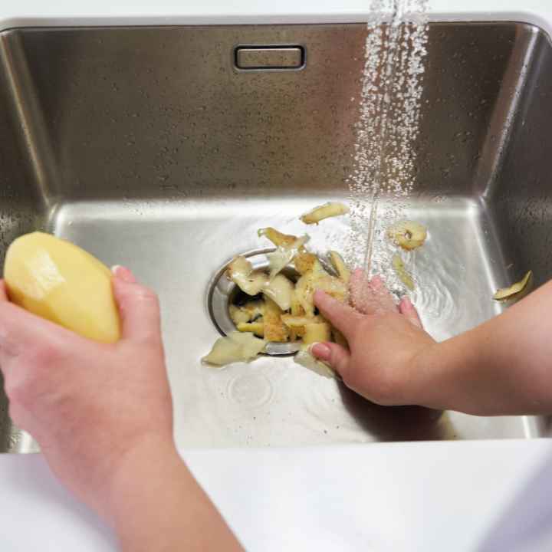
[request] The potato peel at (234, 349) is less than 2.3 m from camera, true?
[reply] Yep
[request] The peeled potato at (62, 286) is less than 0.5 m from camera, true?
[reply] Nope
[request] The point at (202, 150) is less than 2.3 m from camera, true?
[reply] Yep
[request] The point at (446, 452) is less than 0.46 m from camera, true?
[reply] Nope
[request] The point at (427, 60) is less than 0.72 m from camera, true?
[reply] Nope
